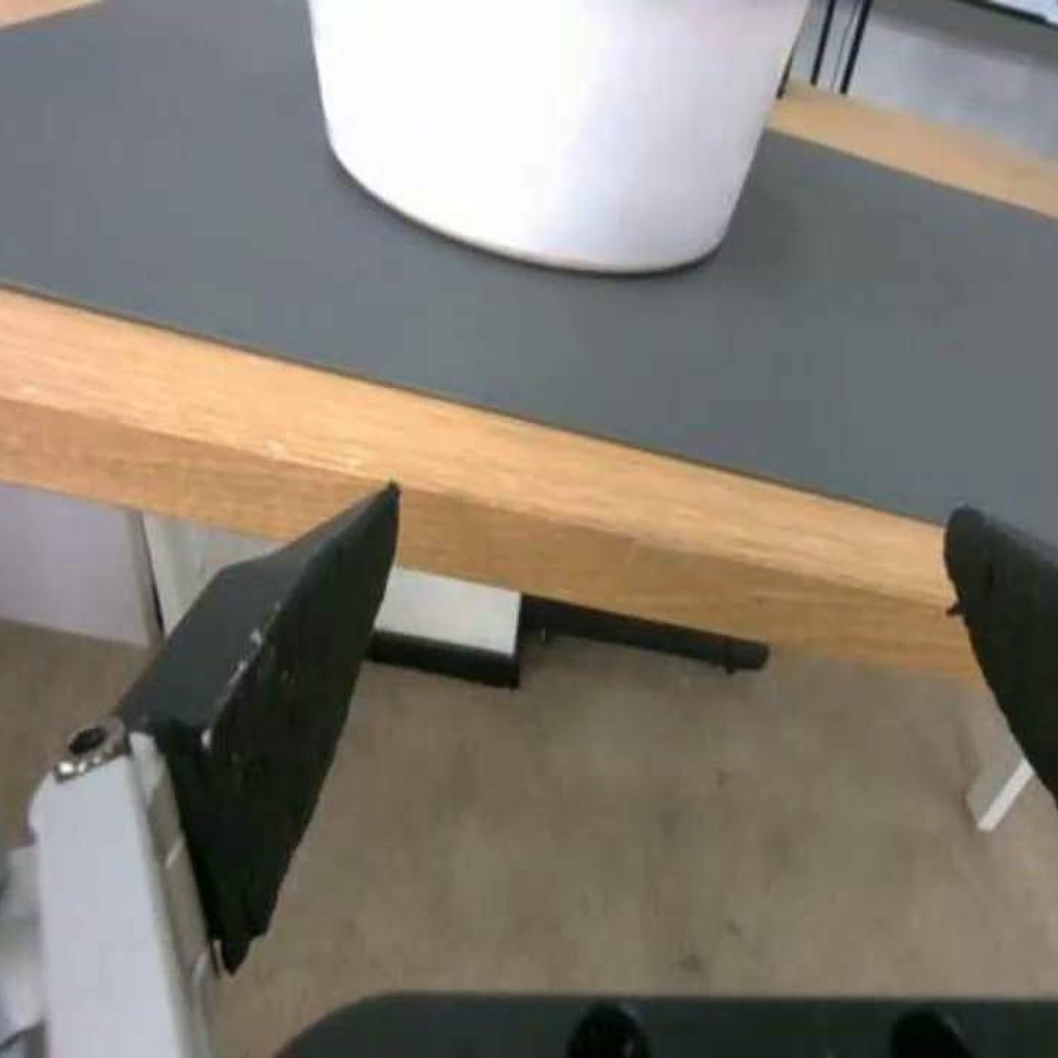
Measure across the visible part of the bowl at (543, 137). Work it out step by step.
Real span ≈ 18.3 cm
Edge pixels: (326, 137), (760, 137)
Span in the image = 760 − 326 = 434 px
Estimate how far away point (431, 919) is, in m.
0.901
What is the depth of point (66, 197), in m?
0.242
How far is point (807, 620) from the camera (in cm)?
21.1
